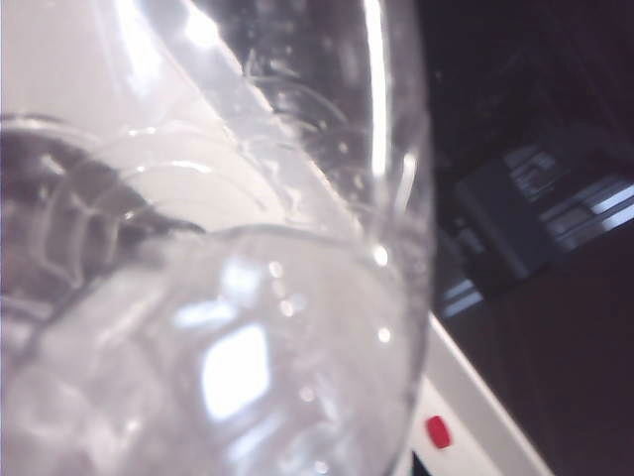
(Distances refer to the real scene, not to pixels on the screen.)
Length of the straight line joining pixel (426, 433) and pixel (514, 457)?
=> They're about 20.2 centimeters apart.
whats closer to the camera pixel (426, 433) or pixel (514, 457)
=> Pixel (426, 433) is nearer the lens.
